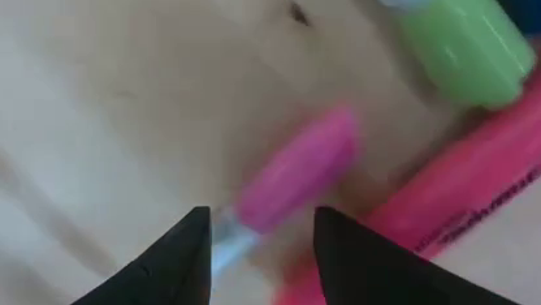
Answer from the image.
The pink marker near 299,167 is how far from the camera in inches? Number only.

4.2

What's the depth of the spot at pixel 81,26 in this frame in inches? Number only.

4.0

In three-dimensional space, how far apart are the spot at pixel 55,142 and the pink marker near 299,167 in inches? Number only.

2.7

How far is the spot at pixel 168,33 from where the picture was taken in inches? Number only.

4.0

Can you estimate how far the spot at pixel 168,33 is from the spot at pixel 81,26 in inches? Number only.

0.9

